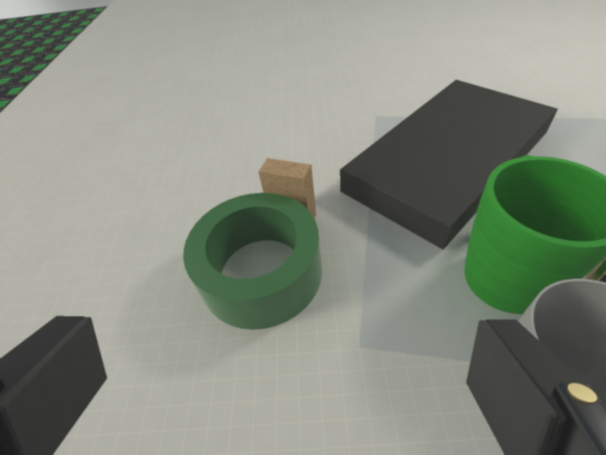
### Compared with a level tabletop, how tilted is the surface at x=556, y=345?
77 degrees

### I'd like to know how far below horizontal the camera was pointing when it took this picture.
48 degrees

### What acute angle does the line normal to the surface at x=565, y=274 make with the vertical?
87 degrees

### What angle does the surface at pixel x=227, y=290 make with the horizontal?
0 degrees

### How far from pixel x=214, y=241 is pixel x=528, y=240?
23.4 cm

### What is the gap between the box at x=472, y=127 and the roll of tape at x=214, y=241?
7.1 cm

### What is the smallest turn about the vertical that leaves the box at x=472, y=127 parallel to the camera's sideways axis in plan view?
45 degrees

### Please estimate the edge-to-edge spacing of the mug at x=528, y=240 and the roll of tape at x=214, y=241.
11.6 cm

